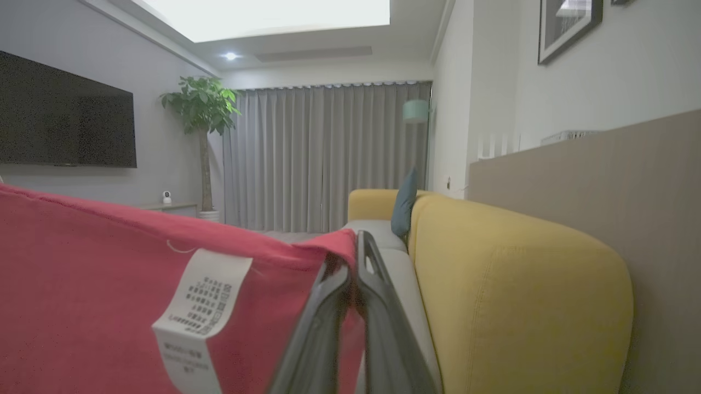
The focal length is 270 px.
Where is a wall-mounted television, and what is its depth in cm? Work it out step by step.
Location: (66, 121)
Edge pixels: (66, 166), (69, 72)
Apparent span = sqrt((69 - 66)**2 + (166 - 72)**2) = 94 px
True span ~ 71.9 cm
Depth = focal length * true span / apparent span = 270 * 71.9 / 94 = 206.5 cm
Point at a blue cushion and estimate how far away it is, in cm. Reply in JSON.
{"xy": [403, 210], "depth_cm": 185.5}
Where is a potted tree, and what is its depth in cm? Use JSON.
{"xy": [204, 137], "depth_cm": 336.3}
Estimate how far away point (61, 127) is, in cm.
190.6
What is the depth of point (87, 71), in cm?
212.4
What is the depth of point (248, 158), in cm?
404.5
